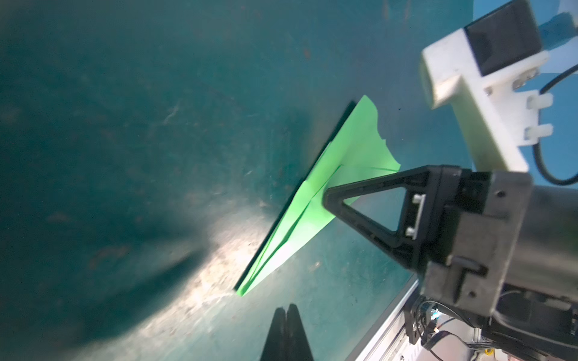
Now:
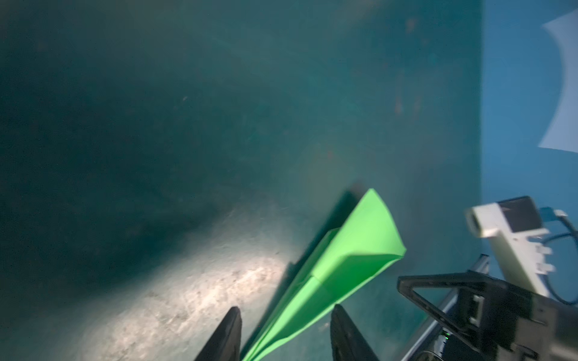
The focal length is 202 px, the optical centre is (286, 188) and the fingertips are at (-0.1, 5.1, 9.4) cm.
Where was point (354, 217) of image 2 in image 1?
[346, 129]
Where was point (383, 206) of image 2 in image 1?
[376, 114]
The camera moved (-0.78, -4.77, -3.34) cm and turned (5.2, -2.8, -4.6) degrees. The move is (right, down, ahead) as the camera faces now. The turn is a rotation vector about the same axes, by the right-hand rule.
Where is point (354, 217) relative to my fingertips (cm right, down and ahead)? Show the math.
In image 1: (346, 129)
Lens distortion: small, but non-square pixels can throw off triangulation
Depth by eye: about 20.6 cm
Right of the camera: about 6.9 cm
Down from the camera: about 2.8 cm
From the fingertips = (right, down, depth) - fingertips = (6.9, 2.8, 20.6) - (-0.1, 5.1, 9.4) = (7.0, -2.3, 11.2) cm
If I closed now, would that point be between the fingertips? no
